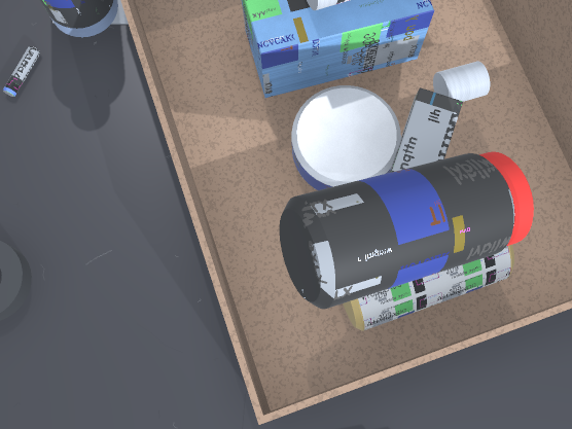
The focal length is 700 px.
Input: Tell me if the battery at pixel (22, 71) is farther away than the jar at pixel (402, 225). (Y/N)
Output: Y
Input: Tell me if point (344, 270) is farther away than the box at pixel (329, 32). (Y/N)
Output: N
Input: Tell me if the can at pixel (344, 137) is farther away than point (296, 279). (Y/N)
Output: Y
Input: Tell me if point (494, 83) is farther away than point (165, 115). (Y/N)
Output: Y
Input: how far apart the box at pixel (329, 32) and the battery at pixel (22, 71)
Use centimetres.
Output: ~26.2 cm
